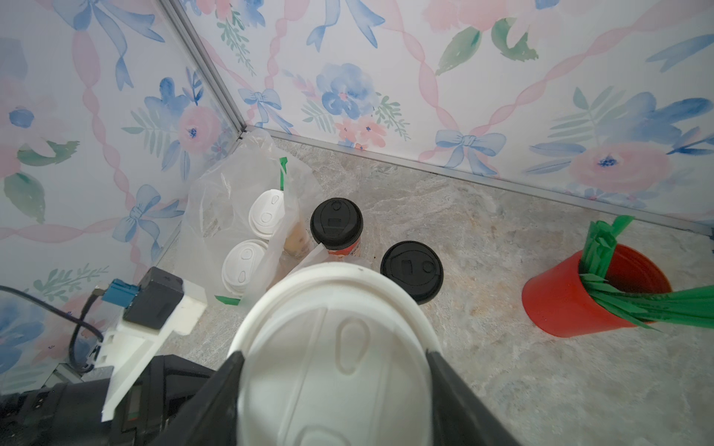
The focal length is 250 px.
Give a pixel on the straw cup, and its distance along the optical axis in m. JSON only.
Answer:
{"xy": [560, 297], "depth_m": 0.380}

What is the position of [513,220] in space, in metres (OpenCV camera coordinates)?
(0.387, -0.006, 0.562)

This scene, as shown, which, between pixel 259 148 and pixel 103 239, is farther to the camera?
pixel 103 239

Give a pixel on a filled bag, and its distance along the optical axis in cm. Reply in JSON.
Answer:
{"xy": [216, 201], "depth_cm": 38.7}

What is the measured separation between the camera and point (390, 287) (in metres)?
0.096

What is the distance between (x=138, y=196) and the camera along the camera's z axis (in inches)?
24.52

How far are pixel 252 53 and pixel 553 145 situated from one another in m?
0.700

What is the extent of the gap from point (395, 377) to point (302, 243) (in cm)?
44.8

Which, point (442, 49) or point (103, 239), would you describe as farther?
point (103, 239)

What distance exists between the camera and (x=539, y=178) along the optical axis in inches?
22.70

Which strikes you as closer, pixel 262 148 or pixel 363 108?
pixel 262 148

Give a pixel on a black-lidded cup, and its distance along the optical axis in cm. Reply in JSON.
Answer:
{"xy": [335, 222], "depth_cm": 41.3}

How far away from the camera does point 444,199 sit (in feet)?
1.996

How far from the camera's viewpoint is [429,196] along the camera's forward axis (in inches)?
24.32

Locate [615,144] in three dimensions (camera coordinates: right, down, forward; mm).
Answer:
(504, -136, 459)

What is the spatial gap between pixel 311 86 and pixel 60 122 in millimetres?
496

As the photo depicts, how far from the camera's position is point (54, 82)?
0.444 m

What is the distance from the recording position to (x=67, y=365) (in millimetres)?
555

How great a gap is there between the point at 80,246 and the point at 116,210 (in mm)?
95

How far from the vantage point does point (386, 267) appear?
369mm
